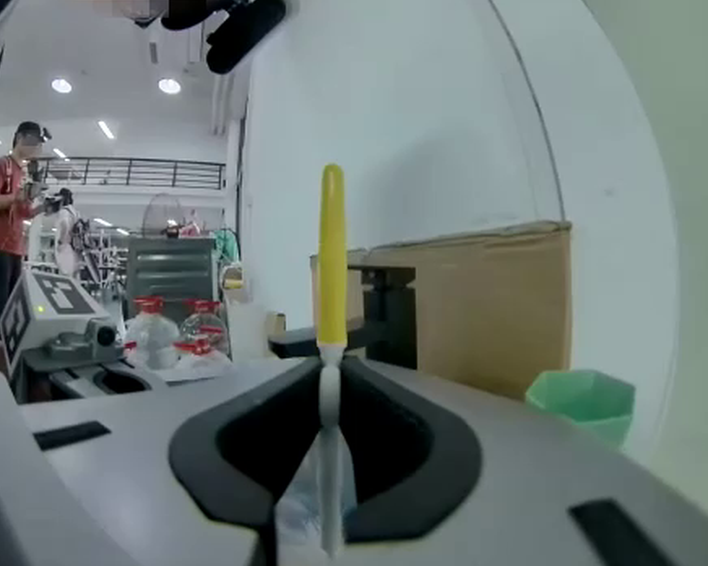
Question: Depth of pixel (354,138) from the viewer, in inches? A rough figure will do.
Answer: 21

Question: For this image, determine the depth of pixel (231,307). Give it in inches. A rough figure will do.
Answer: 45

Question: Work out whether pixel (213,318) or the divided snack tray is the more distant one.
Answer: no divided snack tray in this image

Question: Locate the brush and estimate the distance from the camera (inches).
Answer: (328,265), 4 in

